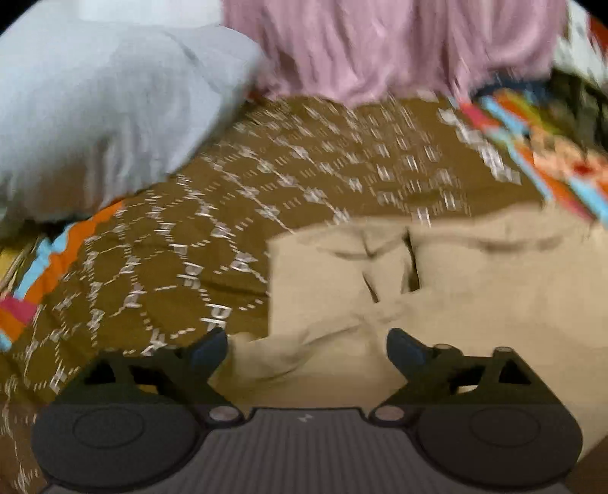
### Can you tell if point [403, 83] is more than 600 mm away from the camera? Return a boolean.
True

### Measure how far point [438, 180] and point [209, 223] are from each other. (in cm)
Approx. 37.8 cm.

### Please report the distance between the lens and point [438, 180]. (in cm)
Approx. 43.5 cm.

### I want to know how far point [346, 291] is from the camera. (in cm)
Approx. 25.2 cm.

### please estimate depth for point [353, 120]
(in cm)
Approx. 65.4 cm.

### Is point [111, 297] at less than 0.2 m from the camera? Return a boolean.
False

